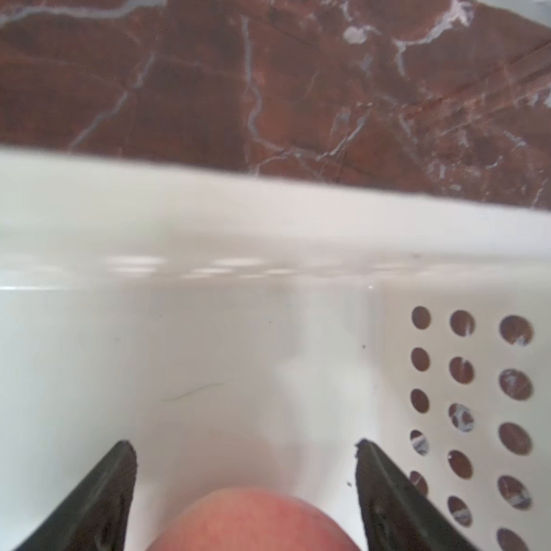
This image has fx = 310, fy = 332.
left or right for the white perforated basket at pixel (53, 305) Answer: Left
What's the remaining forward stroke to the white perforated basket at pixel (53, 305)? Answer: 0.016 m
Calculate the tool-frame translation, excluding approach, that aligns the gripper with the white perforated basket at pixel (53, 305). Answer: Left 0.057 m; up 0.040 m
